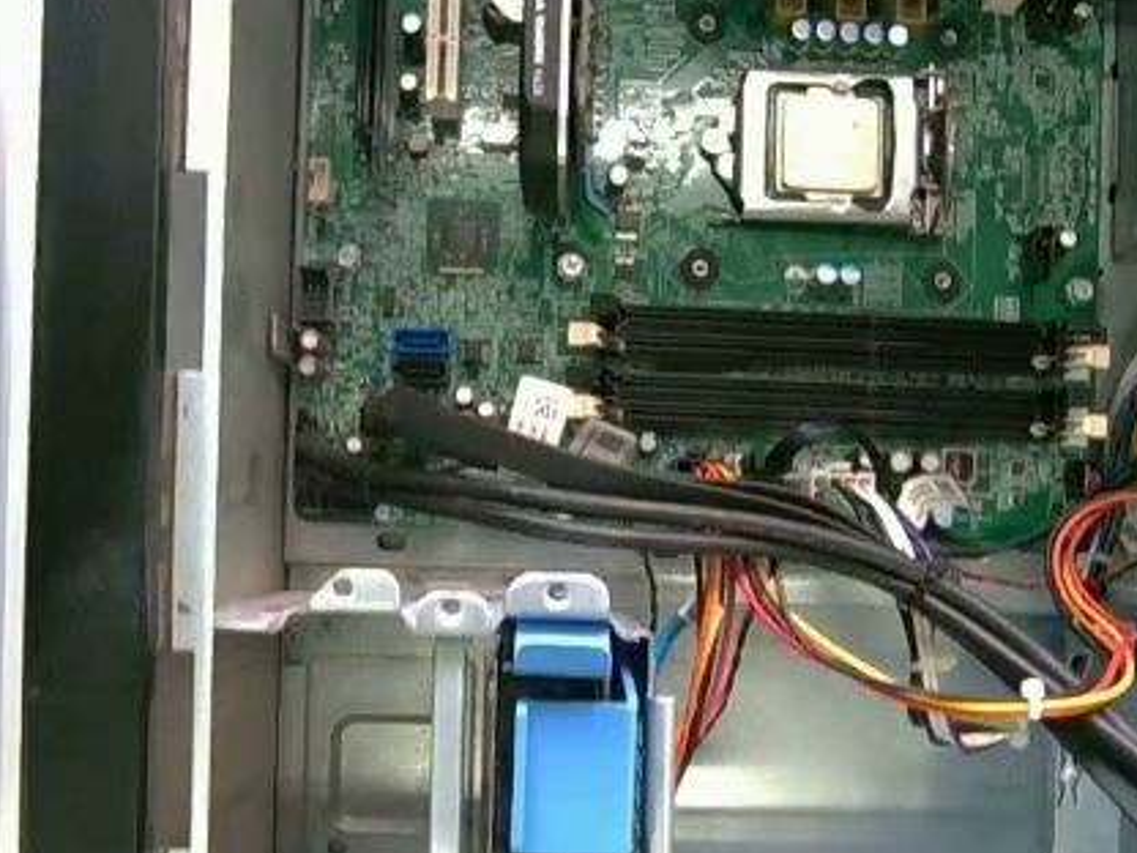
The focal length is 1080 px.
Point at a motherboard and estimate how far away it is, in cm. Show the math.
Location: (679, 176)
Opposite edges: (303, 191), (1100, 218)
Span in pixels = sqrt((1100 - 303)^2 + (218 - 191)^2) = 797 px
Actual span ≈ 24.6 cm
Distance from the camera = focal length * actual span / span in pixels = 1080 * 24.6 / 797 = 33.3 cm
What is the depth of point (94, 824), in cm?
16.5
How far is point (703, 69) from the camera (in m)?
0.330
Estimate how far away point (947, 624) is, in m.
0.271
